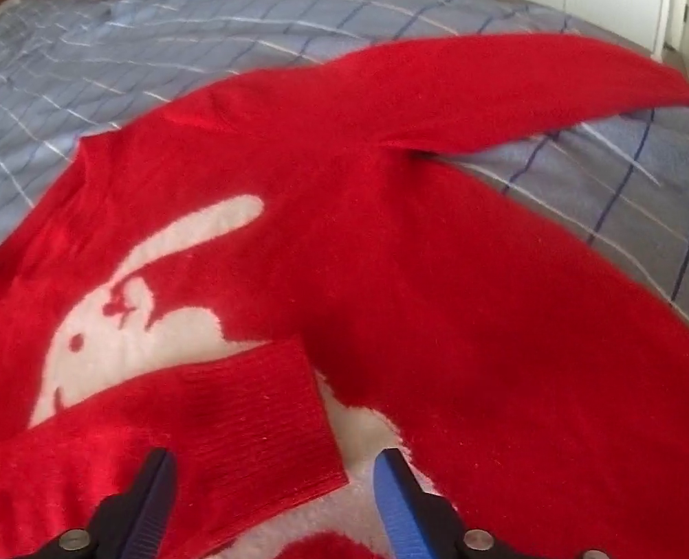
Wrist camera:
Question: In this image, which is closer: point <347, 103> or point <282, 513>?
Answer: Point <282, 513>

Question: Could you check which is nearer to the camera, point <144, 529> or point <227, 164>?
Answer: Point <144, 529>

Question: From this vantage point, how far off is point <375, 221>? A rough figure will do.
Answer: 8 in

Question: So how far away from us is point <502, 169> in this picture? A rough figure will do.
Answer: 9 in

